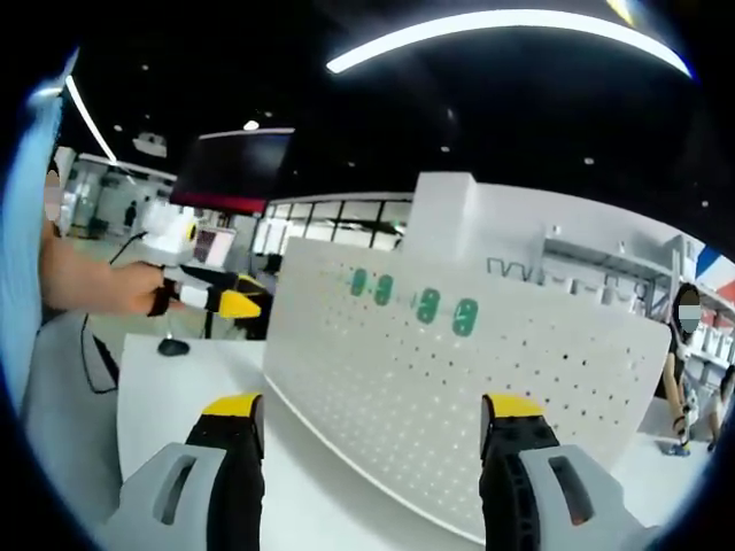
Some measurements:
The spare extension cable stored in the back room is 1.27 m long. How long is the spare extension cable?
The spare extension cable is 1.27 m long.
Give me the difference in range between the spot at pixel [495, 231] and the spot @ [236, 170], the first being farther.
178.7 centimeters
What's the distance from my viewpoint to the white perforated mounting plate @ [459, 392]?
25.8 centimeters
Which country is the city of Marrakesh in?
Marrakesh is in Morocco.
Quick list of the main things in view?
White pegboard, green oval pieces, white table, gripper jaws, hanging screen, shelves, people
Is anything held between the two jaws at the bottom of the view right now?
No, the jaws are open with nothing between them.
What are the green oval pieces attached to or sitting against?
They're on the upper part of the white perforated board.
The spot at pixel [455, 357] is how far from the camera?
27.1 centimeters
